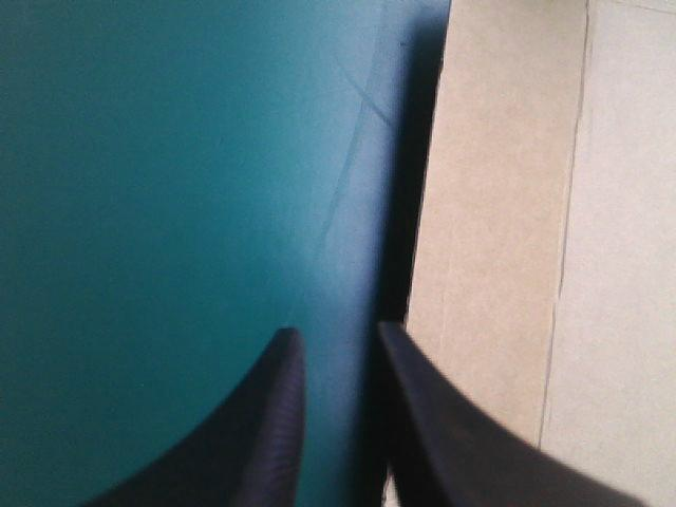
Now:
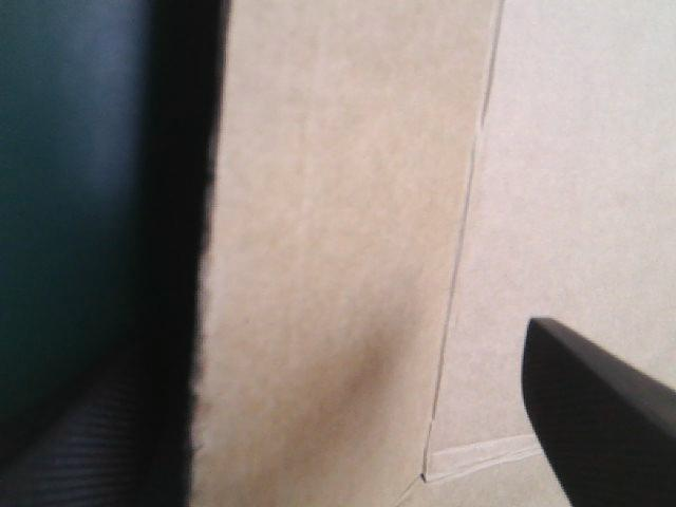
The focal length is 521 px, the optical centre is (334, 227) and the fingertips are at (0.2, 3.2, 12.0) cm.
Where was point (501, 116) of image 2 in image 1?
[572, 294]
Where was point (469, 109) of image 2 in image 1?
[546, 289]
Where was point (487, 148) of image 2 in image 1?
[564, 311]
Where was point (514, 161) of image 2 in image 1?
[585, 321]
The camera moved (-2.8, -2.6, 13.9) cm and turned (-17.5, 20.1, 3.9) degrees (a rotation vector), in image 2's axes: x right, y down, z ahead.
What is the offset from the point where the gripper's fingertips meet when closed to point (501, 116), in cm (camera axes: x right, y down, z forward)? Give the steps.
Match in image 1: (572, 294)
Lens distortion: small
With the camera's turn undone = (572, 294) rotated by (17.5, -20.1, -3.9) degrees = (373, 124)
Shift in x = 373 − 501 = -128 px
Pixels from centre = 373 − 334 = 39 px
Depth = (focal length × move right − pixels from centre × move ahead) ÷ shift = (521 × (-2.8) − 39 × 13.9) ÷ (-128) = (-1458.8 − 542.1) ÷ (-128) = -2000.9 ÷ (-128) = 15.6 cm
Right of the camera = (x − centre x) × depth ÷ focal length = (501 − 334) × 15.6 ÷ 521 = 5.0 cm
Down from the camera = (y − centre y) × depth ÷ focal length = (116 − 227) × 15.6 ÷ 521 = -3.3 cm
From the fingertips = (right, down, depth) − fingertips = (5.0, -3.3, 15.6) − (0.2, 3.2, 12.0) = (4.8, -6.5, 3.6) cm
Between the fingers? no
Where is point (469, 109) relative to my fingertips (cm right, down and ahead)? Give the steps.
Match in image 1: (546, 289)
Lens distortion: small
With the camera's turn undone = (546, 289) rotated by (17.5, -20.1, -3.9) degrees = (351, 121)
Shift in x = 351 − 469 = -118 px
Pixels from centre = 351 − 334 = 17 px
Depth = (focal length × move right − pixels from centre × move ahead) ÷ shift = (521 × (-2.8) − 17 × 13.9) ÷ (-118) = (-1458.8 − 236.3) ÷ (-118) = -1695.1 ÷ (-118) = 14.4 cm
Right of the camera = (x − centre x) × depth ÷ focal length = (469 − 334) × 14.4 ÷ 521 = 3.7 cm
Down from the camera = (y − centre y) × depth ÷ focal length = (109 − 227) × 14.4 ÷ 521 = -3.3 cm
From the fingertips = (right, down, depth) − fingertips = (3.7, -3.3, 14.4) − (0.2, 3.2, 12.0) = (3.5, -6.5, 2.4) cm
Between the fingers? no
